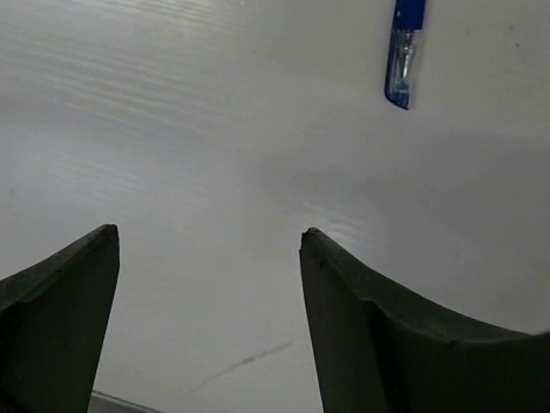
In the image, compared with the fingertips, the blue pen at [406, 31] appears higher.
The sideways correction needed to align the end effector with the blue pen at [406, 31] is 8.7 cm to the right.
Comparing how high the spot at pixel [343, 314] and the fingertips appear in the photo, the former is lower.
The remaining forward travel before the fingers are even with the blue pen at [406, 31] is 10.4 cm.
